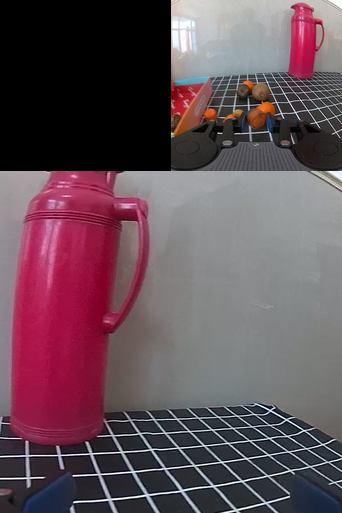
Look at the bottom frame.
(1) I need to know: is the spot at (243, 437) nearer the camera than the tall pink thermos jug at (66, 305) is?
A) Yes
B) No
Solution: B) No
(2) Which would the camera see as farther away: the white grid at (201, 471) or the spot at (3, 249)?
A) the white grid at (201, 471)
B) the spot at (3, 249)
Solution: B) the spot at (3, 249)
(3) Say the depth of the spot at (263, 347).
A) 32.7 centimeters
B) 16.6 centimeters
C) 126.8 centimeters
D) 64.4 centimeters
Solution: D) 64.4 centimeters
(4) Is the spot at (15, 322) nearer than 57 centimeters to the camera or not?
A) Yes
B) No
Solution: A) Yes
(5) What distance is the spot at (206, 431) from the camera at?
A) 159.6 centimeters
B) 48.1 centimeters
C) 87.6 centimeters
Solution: B) 48.1 centimeters
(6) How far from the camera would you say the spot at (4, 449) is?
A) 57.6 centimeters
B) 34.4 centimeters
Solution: B) 34.4 centimeters
